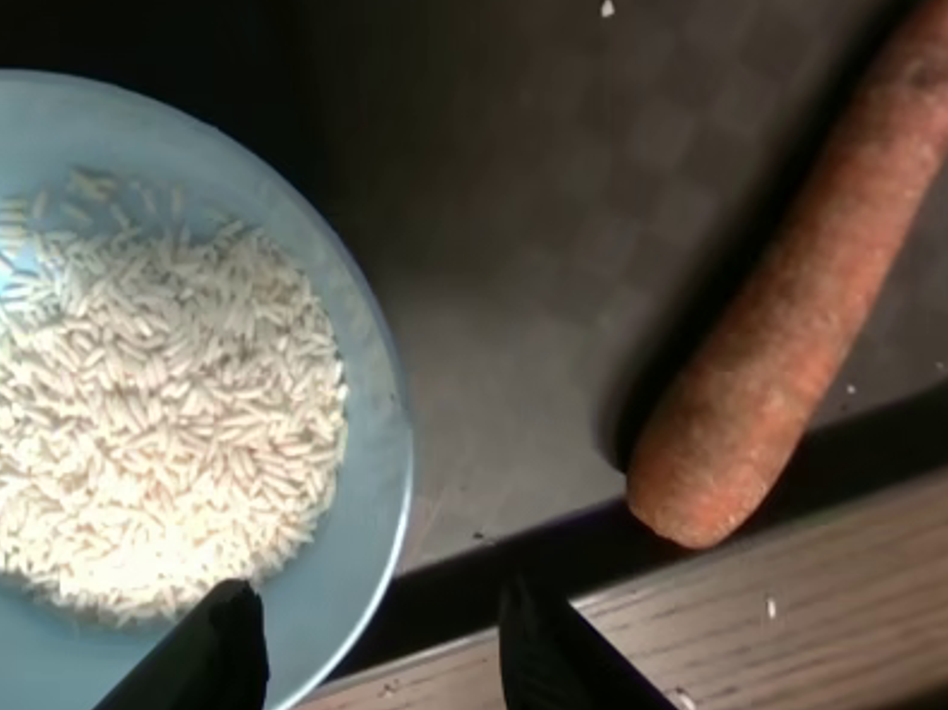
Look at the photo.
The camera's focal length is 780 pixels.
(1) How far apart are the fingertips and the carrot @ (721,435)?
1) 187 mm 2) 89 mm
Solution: 2
